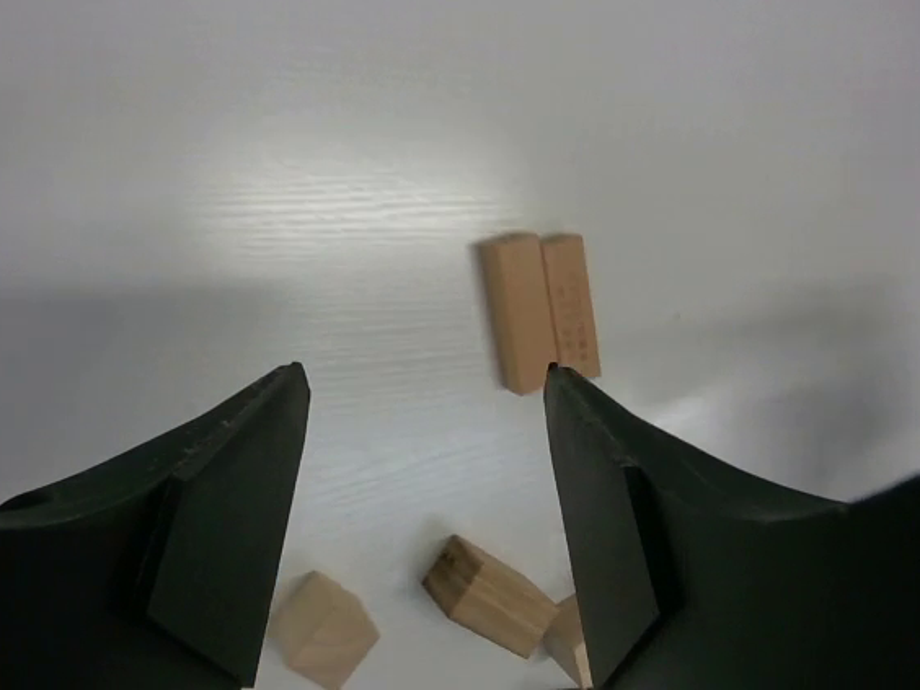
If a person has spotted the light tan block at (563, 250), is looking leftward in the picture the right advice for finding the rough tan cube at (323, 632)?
yes

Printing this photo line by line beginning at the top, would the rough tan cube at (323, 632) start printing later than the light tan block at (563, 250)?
yes

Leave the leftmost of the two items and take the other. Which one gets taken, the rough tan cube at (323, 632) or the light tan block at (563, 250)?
the light tan block

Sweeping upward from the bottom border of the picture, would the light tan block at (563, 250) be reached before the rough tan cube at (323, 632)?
no

